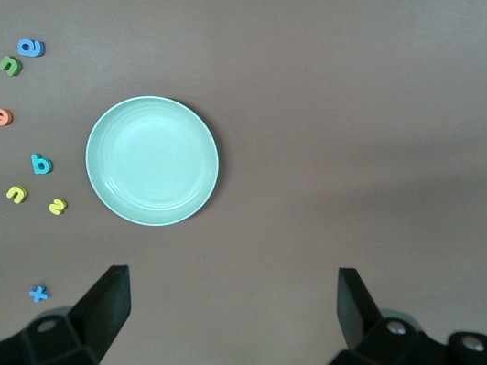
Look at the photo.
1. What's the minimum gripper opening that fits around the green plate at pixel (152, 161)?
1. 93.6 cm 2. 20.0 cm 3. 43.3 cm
2. 20.0 cm
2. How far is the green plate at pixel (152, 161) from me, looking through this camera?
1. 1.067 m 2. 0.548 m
2. 0.548 m
